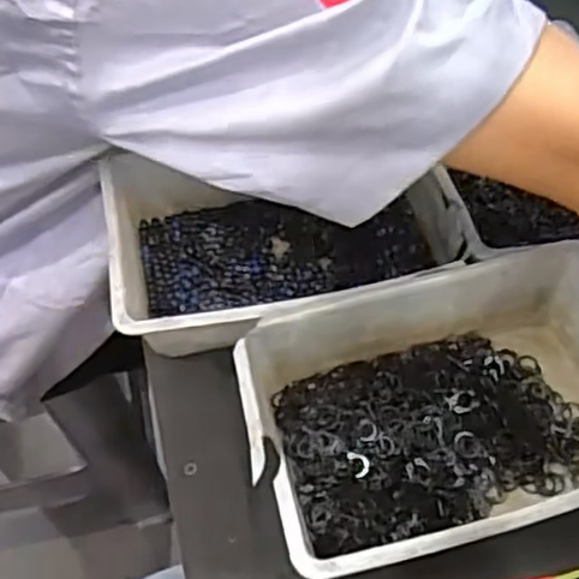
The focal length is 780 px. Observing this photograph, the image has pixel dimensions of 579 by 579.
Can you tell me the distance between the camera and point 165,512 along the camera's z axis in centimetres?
119.7

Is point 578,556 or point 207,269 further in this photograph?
point 207,269

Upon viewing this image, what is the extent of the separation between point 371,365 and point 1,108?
0.818 feet

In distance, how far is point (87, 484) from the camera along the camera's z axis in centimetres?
106.7

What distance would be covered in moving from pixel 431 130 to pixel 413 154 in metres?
0.017

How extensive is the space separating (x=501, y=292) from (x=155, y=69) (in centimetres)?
21.9

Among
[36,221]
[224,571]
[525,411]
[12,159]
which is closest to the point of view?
[224,571]

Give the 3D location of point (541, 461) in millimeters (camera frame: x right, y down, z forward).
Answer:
(133, 91, 407)

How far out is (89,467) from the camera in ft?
3.448

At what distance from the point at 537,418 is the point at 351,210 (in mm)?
153

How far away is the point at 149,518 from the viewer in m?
1.209

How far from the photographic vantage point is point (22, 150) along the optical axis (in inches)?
18.48

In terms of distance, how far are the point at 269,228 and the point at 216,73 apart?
157 mm

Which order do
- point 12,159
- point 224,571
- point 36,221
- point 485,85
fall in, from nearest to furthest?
point 485,85, point 224,571, point 12,159, point 36,221

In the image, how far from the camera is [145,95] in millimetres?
405

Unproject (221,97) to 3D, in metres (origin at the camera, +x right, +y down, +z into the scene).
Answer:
(-0.033, -0.094, 0.390)

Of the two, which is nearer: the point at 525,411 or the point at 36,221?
the point at 525,411

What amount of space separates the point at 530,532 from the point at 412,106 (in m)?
0.212

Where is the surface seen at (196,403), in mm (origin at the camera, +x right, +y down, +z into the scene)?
(-53, 64, 444)

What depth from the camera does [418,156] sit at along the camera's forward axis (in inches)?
14.64

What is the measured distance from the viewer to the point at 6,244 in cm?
58.9

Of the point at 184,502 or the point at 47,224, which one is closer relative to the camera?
the point at 184,502

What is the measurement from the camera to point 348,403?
1.414 ft
